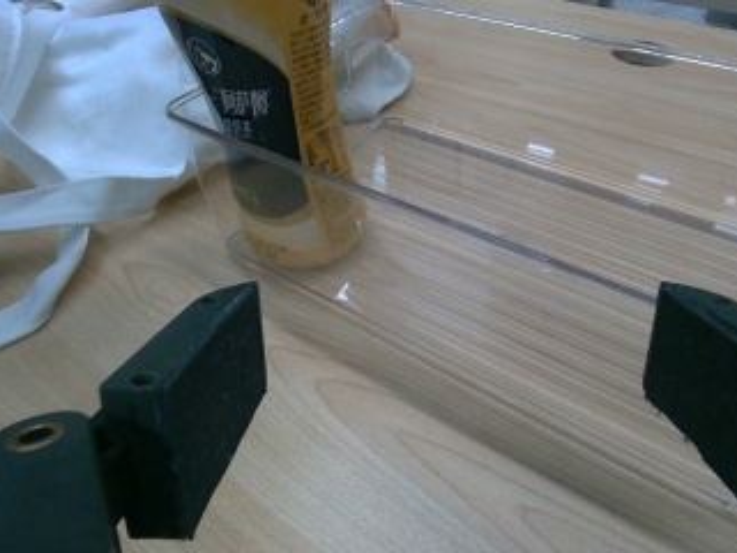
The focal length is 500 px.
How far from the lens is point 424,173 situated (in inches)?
11.77

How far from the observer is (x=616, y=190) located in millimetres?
272

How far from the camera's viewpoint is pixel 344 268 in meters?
0.249

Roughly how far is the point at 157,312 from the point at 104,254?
5.7 centimetres

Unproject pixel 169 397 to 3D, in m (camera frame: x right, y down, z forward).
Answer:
(-0.025, 0.015, 0.066)

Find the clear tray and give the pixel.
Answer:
(535, 217)

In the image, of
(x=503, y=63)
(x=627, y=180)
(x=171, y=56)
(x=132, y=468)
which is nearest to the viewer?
(x=132, y=468)

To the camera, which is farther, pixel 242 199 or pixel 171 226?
pixel 171 226

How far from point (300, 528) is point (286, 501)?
11 millimetres

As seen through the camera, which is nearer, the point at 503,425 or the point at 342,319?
the point at 503,425

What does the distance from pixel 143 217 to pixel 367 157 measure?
0.437 ft

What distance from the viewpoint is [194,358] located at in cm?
7.3

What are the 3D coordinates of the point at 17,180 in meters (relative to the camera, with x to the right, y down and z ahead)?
(-0.217, -0.060, 0.329)

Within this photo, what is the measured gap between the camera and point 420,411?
191 millimetres

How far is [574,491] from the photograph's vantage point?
0.164 meters

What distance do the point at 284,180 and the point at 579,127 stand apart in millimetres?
217

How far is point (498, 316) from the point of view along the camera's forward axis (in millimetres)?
218

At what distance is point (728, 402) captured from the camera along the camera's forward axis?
2.89 inches
